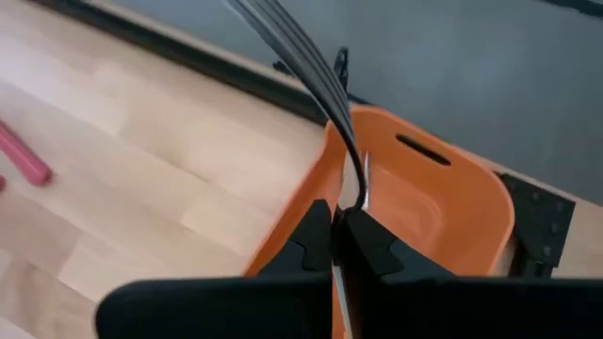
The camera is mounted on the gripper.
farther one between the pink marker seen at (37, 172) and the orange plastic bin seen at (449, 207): the pink marker
